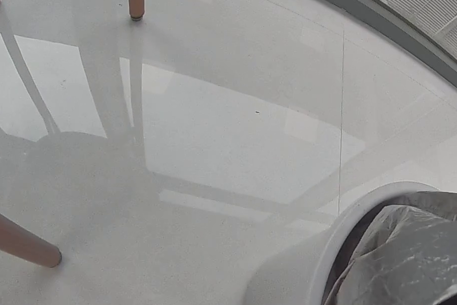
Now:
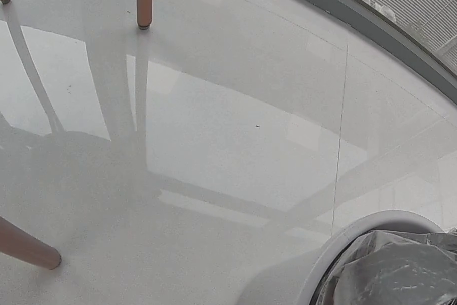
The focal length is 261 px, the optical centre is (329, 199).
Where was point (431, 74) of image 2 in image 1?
[428, 59]
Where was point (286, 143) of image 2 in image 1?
[286, 131]
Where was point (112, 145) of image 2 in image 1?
[110, 141]
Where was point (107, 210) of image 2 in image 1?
[108, 206]
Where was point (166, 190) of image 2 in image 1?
[166, 183]
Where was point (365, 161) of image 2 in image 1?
[366, 147]
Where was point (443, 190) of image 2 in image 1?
[445, 174]
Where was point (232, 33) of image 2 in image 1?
[226, 24]
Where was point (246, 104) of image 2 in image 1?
[244, 94]
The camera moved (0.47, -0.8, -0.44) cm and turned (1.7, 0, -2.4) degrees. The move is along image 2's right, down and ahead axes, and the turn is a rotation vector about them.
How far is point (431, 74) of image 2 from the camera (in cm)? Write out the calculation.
Same point in image 1: (428, 59)
Lens distortion: too large to triangulate
Estimated depth ≈ 79.1 cm
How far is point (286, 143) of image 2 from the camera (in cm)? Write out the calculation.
Same point in image 1: (286, 131)
Lens distortion: small
Corrected for the turn = (286, 131) rotated by (-1.7, 0, 2.4) degrees = (289, 137)
Disparity in y = 137 - 143 = -6 px, too small to triangulate
Estimated depth ≈ 42.9 cm
